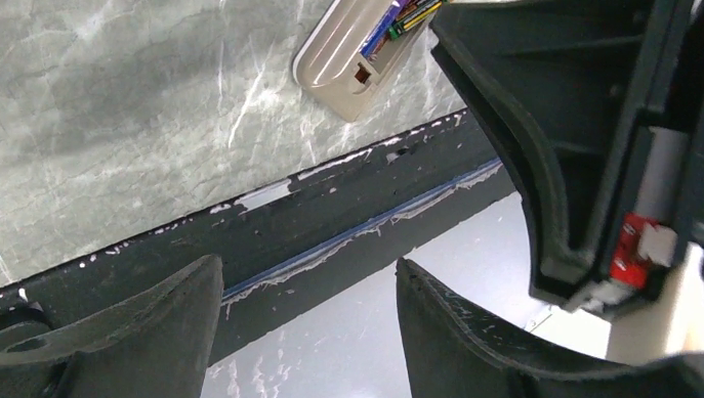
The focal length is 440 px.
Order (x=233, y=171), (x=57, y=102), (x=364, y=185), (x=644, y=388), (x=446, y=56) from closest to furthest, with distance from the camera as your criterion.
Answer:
(x=644, y=388)
(x=57, y=102)
(x=446, y=56)
(x=233, y=171)
(x=364, y=185)

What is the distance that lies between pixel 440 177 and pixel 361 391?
10.28 inches

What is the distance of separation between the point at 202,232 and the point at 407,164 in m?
0.148

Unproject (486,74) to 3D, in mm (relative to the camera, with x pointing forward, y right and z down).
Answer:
(172, 50, -47)

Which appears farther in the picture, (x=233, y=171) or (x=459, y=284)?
(x=459, y=284)

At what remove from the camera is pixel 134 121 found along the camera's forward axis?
175mm

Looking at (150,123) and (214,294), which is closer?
(214,294)

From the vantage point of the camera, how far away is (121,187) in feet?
0.608

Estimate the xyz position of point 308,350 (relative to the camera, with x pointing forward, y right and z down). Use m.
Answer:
(0.351, -0.035, 0.122)

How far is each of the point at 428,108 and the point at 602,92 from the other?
0.145 meters

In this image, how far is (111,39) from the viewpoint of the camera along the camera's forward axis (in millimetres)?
155

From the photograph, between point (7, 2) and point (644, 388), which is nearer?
point (644, 388)

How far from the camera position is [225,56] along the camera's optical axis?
0.186 meters

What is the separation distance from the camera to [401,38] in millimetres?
218

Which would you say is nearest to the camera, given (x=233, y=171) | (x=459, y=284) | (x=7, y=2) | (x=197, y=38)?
(x=7, y=2)

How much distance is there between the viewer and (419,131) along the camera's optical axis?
0.979 feet

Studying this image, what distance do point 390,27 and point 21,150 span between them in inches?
6.37

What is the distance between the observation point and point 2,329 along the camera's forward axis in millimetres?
176

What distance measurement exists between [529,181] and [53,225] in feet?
0.628

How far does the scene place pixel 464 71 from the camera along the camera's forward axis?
18.1 cm

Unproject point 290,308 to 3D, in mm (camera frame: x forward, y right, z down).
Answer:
(302, -43, 76)

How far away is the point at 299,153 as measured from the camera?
0.242 m

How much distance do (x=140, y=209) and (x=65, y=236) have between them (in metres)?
0.033
